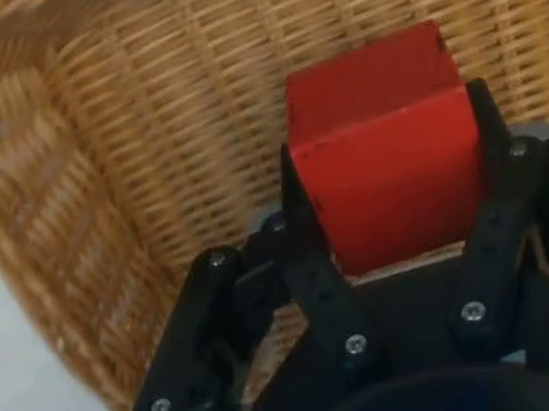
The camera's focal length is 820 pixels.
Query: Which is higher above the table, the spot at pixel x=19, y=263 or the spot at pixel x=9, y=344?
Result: The spot at pixel x=19, y=263 is higher.
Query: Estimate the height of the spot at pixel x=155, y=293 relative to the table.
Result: Its height is 2.2 cm.
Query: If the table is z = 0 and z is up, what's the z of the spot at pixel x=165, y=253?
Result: Its height is 1.7 cm.
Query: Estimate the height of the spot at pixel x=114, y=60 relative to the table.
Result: It's 1.5 cm up.
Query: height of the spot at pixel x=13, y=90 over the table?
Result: Its height is 3.2 cm.
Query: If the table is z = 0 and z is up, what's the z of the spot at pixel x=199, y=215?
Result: Its height is 1.7 cm.
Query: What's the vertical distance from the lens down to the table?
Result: It's 31.1 cm up.
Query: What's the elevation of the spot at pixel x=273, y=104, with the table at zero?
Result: Its height is 1.6 cm.
